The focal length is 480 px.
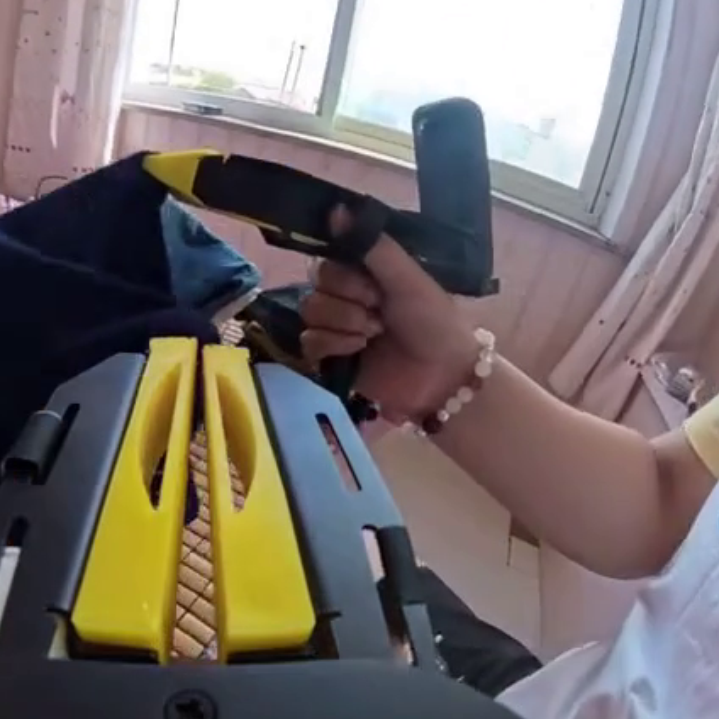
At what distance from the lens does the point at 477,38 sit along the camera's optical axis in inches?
52.72

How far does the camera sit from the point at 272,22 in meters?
1.44

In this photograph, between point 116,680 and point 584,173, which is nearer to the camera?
point 116,680

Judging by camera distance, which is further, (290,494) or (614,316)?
(614,316)

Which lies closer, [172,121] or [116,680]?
[116,680]

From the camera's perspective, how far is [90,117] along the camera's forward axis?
1.41 meters

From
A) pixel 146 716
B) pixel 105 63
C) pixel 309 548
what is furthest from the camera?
pixel 105 63

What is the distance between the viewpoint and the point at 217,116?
4.845ft

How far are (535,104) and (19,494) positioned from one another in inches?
65.89

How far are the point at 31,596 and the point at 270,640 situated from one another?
35 mm

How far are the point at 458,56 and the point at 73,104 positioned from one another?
4.518 ft

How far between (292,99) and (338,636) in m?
1.77

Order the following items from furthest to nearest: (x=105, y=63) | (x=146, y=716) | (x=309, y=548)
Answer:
(x=105, y=63) → (x=309, y=548) → (x=146, y=716)

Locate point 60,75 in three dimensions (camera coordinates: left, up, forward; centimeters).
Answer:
(104.5, 108.0, 134.4)

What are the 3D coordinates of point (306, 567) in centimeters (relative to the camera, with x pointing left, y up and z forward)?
(0.7, -3.3, 7.2)

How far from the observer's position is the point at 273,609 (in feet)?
0.21

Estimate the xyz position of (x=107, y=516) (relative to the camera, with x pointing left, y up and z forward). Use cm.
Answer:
(4.0, -2.6, 6.8)

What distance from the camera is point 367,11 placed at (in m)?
1.37

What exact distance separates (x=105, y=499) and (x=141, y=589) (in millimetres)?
18

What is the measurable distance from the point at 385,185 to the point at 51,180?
1.30 m

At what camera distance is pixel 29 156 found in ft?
5.00

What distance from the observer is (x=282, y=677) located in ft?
0.17

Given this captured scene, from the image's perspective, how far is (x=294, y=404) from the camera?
101 mm
